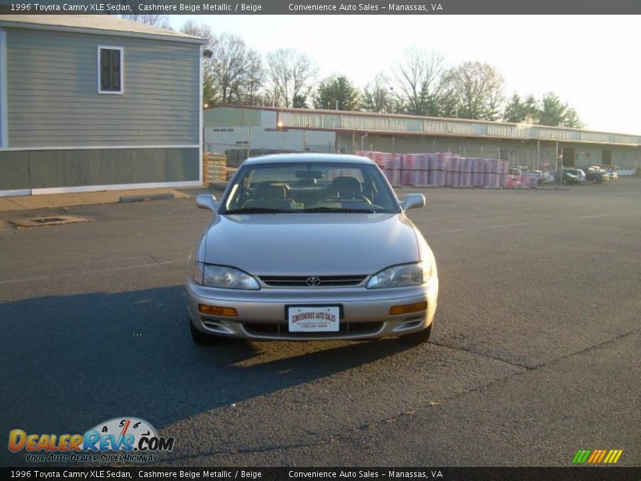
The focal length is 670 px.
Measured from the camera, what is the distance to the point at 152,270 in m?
8.43

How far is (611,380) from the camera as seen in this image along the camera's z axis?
455cm

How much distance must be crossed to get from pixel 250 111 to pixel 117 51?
25341 mm

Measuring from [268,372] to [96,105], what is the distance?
17549mm

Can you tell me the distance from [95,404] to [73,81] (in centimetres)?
1766

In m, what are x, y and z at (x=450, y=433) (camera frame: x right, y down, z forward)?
(0.71, 1.06, 3.67)

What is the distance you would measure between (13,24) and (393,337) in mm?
17193

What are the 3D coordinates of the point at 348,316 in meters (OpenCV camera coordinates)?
(0.19, 0.51, 4.49)

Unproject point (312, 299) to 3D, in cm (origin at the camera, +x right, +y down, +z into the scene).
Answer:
(-5, 39, 447)

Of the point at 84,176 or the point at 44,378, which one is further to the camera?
the point at 84,176

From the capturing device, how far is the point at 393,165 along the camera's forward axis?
112 feet

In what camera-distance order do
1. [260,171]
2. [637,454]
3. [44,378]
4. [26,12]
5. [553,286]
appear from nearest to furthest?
[637,454], [44,378], [260,171], [553,286], [26,12]

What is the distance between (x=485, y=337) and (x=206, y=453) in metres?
2.92

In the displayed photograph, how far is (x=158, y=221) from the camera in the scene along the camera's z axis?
14.7 m

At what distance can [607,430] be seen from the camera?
375 cm

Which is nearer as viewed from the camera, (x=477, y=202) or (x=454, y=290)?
(x=454, y=290)

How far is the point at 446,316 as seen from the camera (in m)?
6.28

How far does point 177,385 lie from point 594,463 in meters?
2.55

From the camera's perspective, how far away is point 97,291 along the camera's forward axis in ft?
23.8

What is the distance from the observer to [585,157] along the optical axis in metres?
69.1

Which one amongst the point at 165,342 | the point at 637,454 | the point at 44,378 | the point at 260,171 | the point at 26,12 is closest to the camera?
the point at 637,454

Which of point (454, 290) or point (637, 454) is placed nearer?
point (637, 454)

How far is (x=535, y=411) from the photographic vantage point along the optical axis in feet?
13.1
